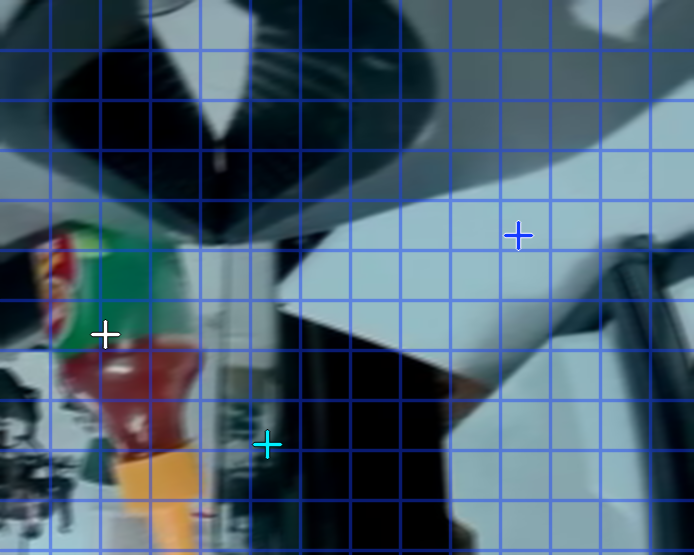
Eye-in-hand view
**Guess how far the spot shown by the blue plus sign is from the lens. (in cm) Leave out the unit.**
32.9

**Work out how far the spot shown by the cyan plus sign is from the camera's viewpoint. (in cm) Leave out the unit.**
59.4

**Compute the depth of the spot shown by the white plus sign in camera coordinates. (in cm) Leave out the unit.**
10.1

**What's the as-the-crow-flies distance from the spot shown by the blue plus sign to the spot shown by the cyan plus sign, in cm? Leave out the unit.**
49.5

